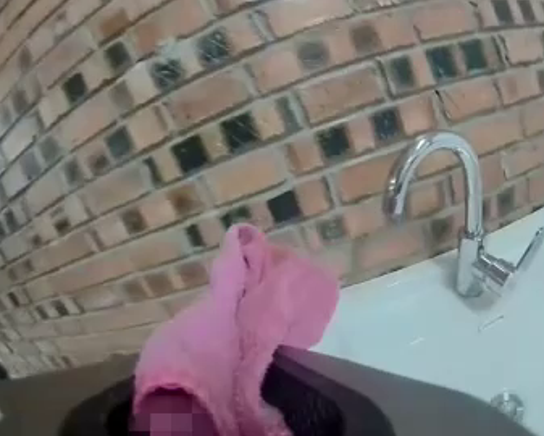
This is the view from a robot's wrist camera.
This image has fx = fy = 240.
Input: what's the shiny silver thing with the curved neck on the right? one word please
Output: faucet
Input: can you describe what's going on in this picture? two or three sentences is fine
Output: a pink cloth is being held up by a gripper at the bottom of the view, in front of a patterned brick wall. to the right there's a white sink surface with a shiny curved faucet and a drain. the wide lens makes the rows of bricks look bent.
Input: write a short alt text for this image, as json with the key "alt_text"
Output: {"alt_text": "a pink cloth held in a gripper beside a white sink and a brick wall"}
Input: Does point (144,165) or the cloth at (238,320) sit farther from the camera?
Output: Point (144,165).
